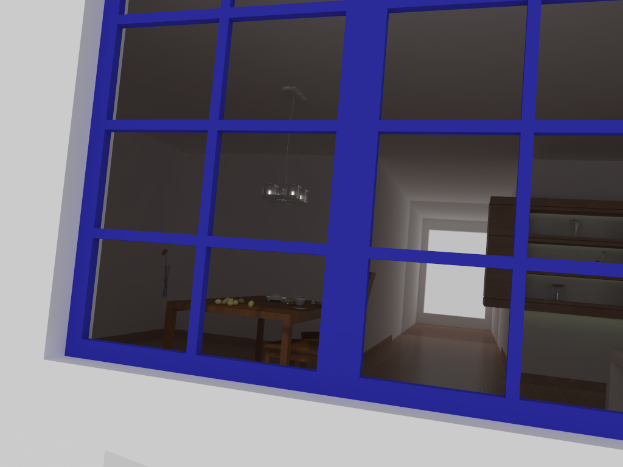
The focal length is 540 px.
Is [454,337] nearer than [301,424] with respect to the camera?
No

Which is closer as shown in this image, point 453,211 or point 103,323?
point 103,323

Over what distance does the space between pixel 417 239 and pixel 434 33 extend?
8.89m

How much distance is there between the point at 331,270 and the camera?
142 centimetres

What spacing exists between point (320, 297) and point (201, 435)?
5.32 metres

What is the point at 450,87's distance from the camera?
13.4ft

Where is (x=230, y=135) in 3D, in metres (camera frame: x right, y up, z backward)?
(-0.94, 1.13, -6.23)

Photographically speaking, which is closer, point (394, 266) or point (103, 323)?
point (103, 323)

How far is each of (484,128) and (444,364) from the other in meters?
5.84

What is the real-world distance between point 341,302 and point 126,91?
4141 mm

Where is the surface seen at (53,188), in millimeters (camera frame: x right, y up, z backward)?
(-764, 133, -1599)

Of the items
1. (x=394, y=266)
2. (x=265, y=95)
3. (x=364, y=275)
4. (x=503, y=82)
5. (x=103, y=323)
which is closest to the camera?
(x=364, y=275)

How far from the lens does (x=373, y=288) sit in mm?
6846

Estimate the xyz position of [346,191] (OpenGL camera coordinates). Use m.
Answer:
(0.09, 0.11, -1.43)

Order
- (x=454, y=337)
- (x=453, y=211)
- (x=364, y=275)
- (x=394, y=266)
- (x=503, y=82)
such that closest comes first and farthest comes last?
1. (x=364, y=275)
2. (x=503, y=82)
3. (x=394, y=266)
4. (x=454, y=337)
5. (x=453, y=211)

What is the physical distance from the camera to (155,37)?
11.9 feet

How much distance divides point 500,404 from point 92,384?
42.5 inches

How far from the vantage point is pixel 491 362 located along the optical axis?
23.7 feet

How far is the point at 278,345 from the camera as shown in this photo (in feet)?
12.5

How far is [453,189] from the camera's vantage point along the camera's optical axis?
8.56 m

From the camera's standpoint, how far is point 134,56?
3992 mm

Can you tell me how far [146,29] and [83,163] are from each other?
7.15ft

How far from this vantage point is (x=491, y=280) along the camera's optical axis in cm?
580
